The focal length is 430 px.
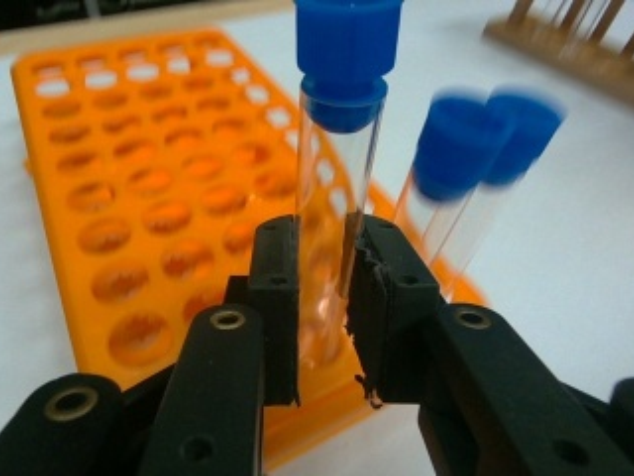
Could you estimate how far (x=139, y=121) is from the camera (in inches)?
7.78

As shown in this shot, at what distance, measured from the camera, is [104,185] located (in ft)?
0.539

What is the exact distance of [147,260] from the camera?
0.465 feet

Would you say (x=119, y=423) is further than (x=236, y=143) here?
No

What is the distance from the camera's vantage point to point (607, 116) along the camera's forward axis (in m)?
0.343

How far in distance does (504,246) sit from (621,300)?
0.188 ft

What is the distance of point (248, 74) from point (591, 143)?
0.242m

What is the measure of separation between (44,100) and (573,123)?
346 millimetres

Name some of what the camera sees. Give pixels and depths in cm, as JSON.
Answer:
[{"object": "orange rack", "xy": [109, 199], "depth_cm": 16.1}]

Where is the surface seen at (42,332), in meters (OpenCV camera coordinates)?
(-0.114, 0.039, 0.170)

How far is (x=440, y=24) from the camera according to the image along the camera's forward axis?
434 millimetres

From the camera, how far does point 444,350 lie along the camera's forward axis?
6.9 cm

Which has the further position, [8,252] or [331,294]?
[8,252]

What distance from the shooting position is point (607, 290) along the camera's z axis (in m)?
0.223

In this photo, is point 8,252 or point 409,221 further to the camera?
point 8,252

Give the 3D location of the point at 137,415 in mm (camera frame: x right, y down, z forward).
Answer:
(-27, 27, 63)

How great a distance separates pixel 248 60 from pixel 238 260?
0.148m

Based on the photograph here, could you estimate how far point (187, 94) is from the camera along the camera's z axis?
215 millimetres
